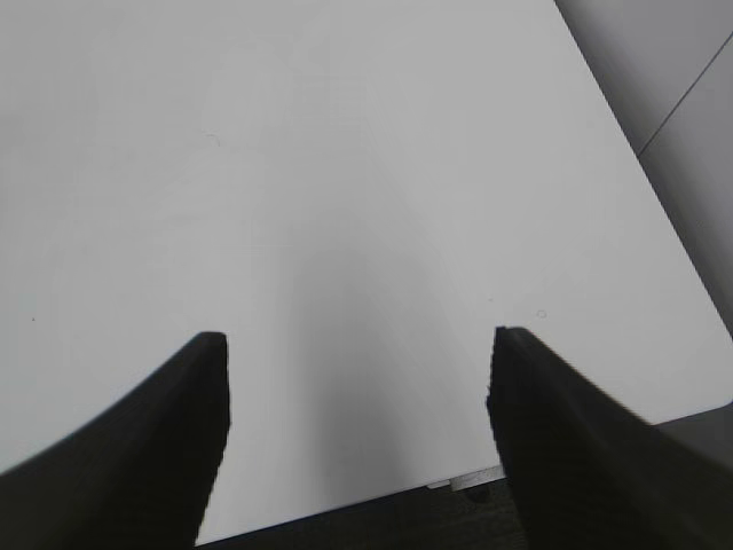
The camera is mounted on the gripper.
Pixel (x=100, y=78) has a depth from the camera of 18 inches.
Along the camera's viewing axis, pixel (x=711, y=290) is 17 inches out.
The range from the camera to pixel (x=296, y=225) is 16 inches.
The camera sees pixel (x=346, y=141) at a depth of 17 inches.
